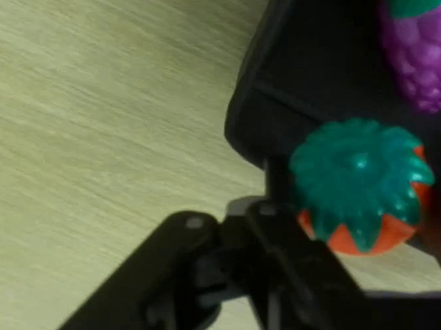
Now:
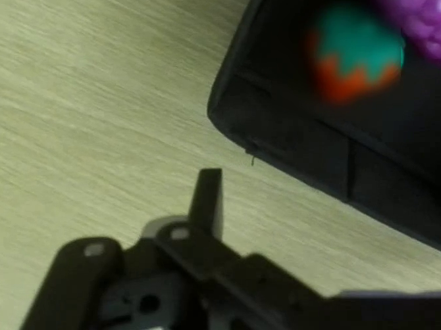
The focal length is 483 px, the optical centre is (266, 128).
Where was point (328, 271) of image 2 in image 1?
hidden
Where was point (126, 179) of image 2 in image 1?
[111, 188]
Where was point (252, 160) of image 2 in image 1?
[251, 169]
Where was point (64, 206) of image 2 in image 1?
[44, 217]
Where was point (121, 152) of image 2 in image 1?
[105, 160]
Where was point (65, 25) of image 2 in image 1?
[42, 24]
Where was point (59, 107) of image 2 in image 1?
[37, 112]
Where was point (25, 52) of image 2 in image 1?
out of view
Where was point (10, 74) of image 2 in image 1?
out of view
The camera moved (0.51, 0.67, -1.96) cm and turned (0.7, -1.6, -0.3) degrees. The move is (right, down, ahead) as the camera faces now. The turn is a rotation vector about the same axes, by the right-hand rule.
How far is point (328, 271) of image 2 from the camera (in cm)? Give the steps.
Same point in image 1: hidden, so can't triangulate
Depth ≈ 34.4 cm
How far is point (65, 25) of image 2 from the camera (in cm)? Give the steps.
Same point in image 1: (42, 24)
Lens distortion: small
Corrected for the turn = (42, 24) rotated by (-0.7, 1.6, 0.3) degrees = (59, 30)
Disparity in x = 59 - 65 = -6 px, too small to triangulate
Depth ≈ 28.6 cm
